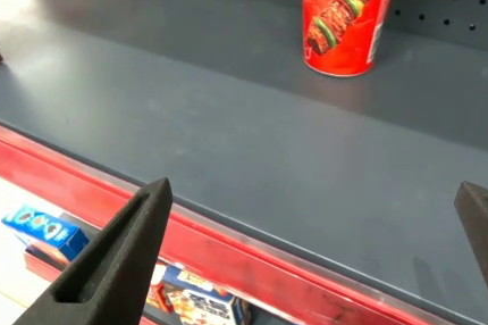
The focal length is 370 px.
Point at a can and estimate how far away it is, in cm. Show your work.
Position in the image: (343, 22)
Opposite edges: (303, 38), (378, 38)
Size in pixels = 378 − 303 = 75 px
Physical size ≈ 6.3 cm
Distance from the camera = focal length × physical size / size in pixels = 370 × 6.3 / 75 = 31.1 cm
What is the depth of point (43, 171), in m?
0.262
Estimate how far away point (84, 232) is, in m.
0.595
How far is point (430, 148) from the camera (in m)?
0.270
